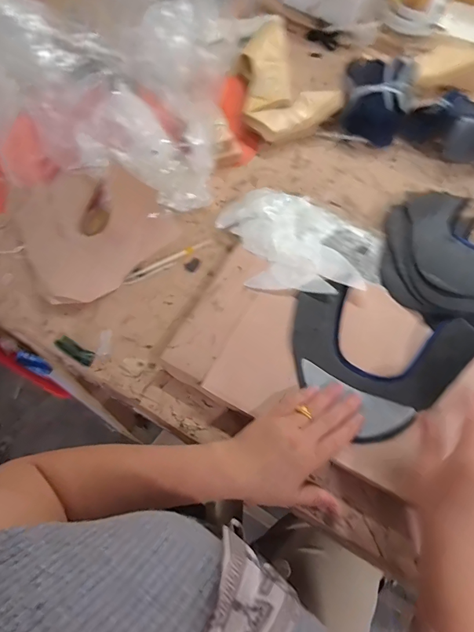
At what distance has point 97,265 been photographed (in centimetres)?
54.6

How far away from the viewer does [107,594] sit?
237 mm

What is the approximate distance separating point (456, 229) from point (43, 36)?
527 millimetres

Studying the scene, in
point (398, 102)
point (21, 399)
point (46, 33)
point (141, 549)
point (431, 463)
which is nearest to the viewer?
point (141, 549)

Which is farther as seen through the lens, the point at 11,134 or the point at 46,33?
the point at 11,134

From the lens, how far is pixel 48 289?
0.527 m

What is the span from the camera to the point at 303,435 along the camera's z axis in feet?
1.341

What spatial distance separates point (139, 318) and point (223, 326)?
11.0cm

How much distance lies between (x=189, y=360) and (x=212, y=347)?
0.102 feet

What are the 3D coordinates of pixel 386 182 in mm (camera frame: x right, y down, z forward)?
(222, -198, 613)

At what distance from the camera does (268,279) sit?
51.7cm

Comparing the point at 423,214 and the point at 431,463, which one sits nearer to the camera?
the point at 431,463

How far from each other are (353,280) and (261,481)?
0.853 ft

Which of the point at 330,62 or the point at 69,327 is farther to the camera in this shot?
the point at 330,62

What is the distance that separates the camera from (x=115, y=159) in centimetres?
49.8

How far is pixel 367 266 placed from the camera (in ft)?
1.737

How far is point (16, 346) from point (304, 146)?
32.16 inches

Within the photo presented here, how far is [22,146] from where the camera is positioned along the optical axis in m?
0.595

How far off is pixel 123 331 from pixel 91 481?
0.612 ft

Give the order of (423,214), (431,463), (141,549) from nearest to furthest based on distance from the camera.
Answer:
(141,549) → (431,463) → (423,214)

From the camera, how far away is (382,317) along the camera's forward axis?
0.482 meters

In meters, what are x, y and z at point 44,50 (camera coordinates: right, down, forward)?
(-0.200, -0.276, 0.430)

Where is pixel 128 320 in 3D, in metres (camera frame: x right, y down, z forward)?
(-0.135, 0.006, 0.514)
